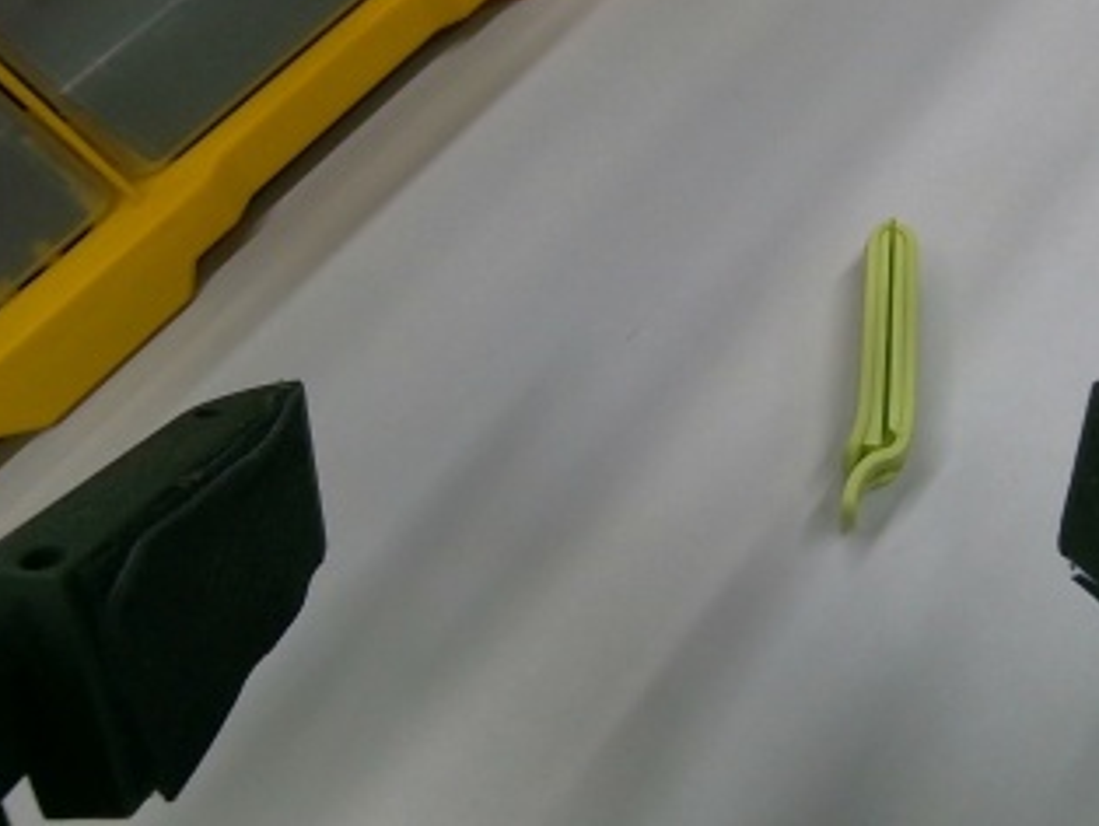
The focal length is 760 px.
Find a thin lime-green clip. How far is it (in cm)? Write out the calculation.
Location: (880, 442)
Endpoints: (861, 375), (916, 381)
Span in the image = √((916 - 861)² + (381 - 375)²) = 55 px
Actual span ≈ 1.1 cm
Depth = focal length · actual span / span in the image = 760 · 1.1 / 55 = 15.2 cm
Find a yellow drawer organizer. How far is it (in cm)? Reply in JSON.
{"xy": [113, 106], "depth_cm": 18.7}
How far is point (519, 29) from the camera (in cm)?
24.2
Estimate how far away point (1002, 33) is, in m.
0.199
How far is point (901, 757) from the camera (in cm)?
12.6
